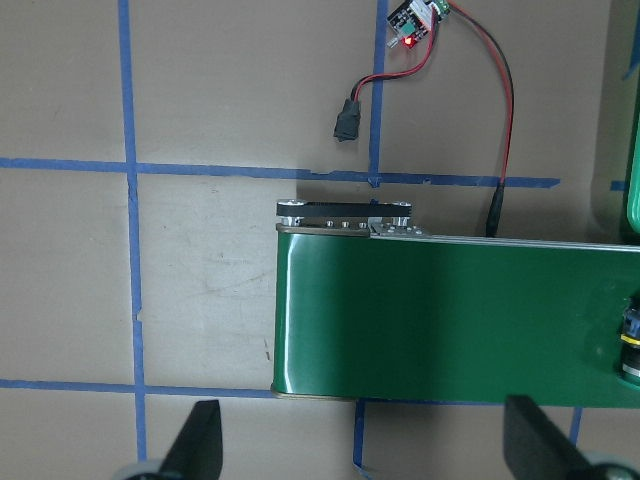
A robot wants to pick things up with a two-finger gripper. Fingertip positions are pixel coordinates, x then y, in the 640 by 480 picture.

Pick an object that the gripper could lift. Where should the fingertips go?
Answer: [[326, 114], [371, 124]]

